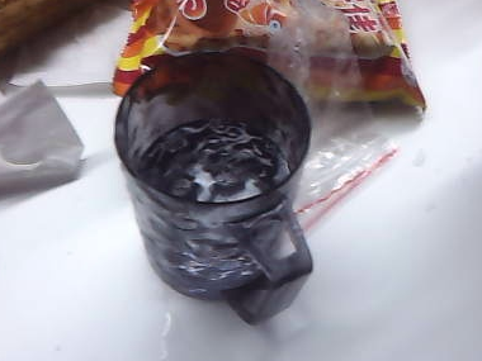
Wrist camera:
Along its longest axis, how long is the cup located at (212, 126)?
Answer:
11.6cm.
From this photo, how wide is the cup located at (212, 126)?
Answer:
6.2cm.
